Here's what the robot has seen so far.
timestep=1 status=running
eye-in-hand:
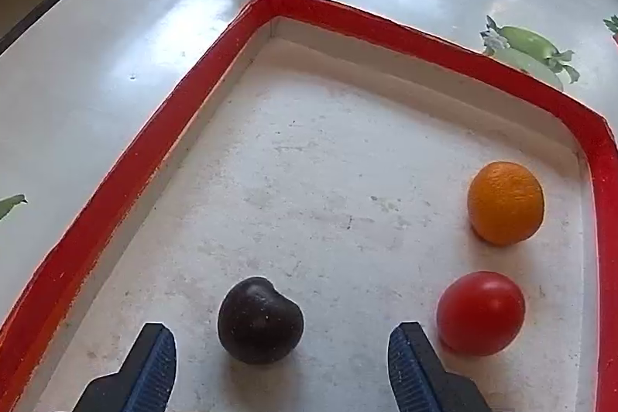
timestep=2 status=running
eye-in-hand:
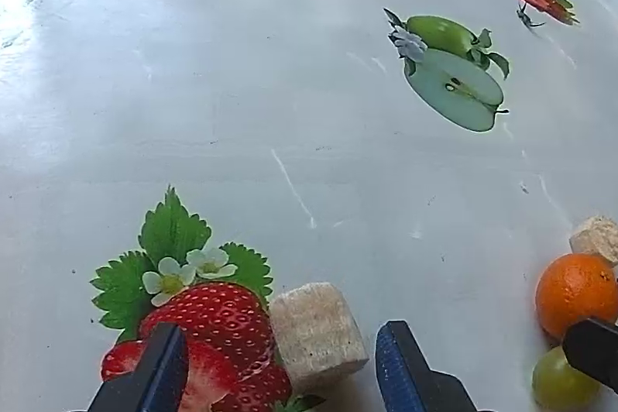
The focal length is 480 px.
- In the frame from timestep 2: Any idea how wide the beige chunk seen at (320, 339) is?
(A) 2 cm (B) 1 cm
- A
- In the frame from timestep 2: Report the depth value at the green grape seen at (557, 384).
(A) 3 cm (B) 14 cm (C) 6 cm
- B
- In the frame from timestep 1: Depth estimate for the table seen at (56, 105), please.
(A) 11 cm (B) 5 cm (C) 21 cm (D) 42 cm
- C
